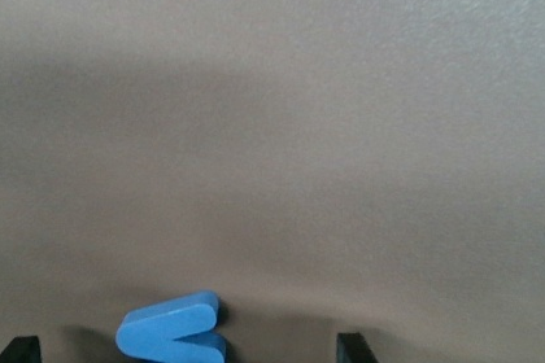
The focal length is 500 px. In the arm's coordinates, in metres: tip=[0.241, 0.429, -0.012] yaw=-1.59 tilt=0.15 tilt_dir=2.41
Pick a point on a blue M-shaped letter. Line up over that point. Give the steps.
Blue M-shaped letter: at (179, 355)
Spot straight below the gripper: (190, 341)
Error right in the picture: about -0.001 m
Error up in the picture: about 0.004 m
Picture right, in the arm's axes = (cos(yaw), sin(yaw)) = (cos(-1.59), sin(-1.59)) = (-0.019, -1.000)
Picture up, in the arm's axes = (-sin(yaw), cos(yaw)) = (1.000, -0.019)
Move = error right * picture right + error up * picture up = -0.001 * (-0.019, -1.000) + 0.004 * (1.000, -0.019) = (0.004, 0.001) m
Target = tip + move = (0.241, 0.429) + (0.004, 0.001) = (0.245, 0.430) m
Length of the move = sqrt(0.004^2 + 0.001^2) = 0.004 m
Lined up already (within 0.02 m)? 0.004 < 0.02, so yes
